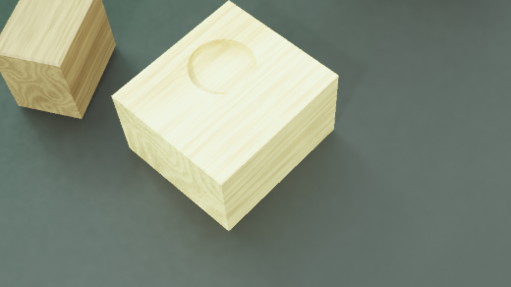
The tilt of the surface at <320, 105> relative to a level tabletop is 90 degrees.
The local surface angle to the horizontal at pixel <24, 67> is 90 degrees.
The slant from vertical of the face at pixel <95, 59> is 0 degrees.
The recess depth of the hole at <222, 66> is 0.005 m.
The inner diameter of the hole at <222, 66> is 0.031 m.
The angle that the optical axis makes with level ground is 58 degrees.
